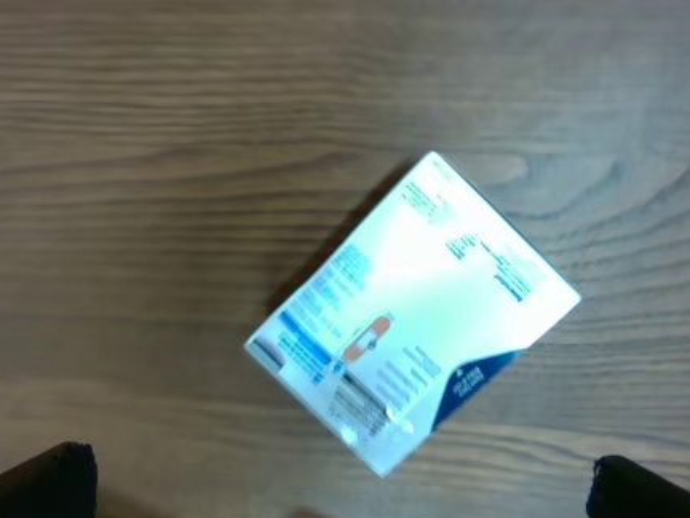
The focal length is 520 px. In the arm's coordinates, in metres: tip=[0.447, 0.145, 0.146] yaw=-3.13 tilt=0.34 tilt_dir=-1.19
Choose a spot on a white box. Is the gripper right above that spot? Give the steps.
White box: pixel (436, 294)
Where the gripper would land: (374, 336)
Error right in the picture ≈ 0.024 m
Error up in the picture ≈ 0.018 m
Picture right, in the arm's axes = (cos(yaw), sin(yaw)) = (cos(-3.13), sin(-3.13)) = (-1.000, -0.012)
Picture up, in the arm's axes = (-sin(yaw), cos(yaw)) = (0.012, -1.000)
Move = error right × picture right + error up × picture up = 0.024 × (-1.000, -0.012) + 0.018 × (0.012, -1.000) = (-0.024, -0.018) m
Target = tip + move = (0.447, 0.145) + (-0.024, -0.018) = (0.423, 0.127) m
Length of the move = √((-0.024)² + (-0.018)²) = 0.030 m
Lined up (within 0.02 m)? 0.030 ≥ 0.02, so no
